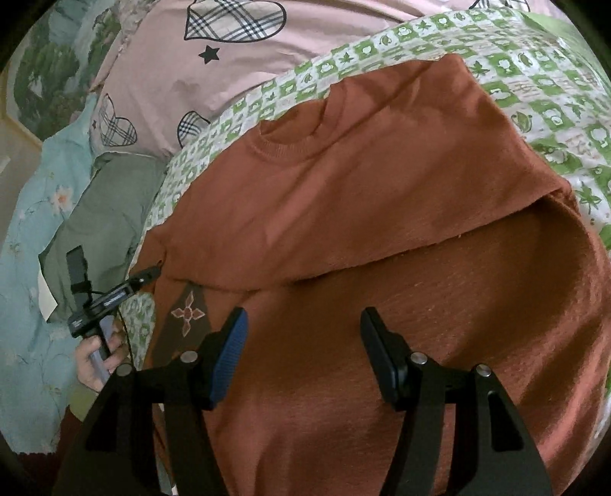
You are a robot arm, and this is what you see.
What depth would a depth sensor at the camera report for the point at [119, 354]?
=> roughly 0.250 m
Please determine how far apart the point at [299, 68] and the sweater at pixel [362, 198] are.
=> roughly 0.361 m
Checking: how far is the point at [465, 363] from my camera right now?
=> roughly 0.085 m
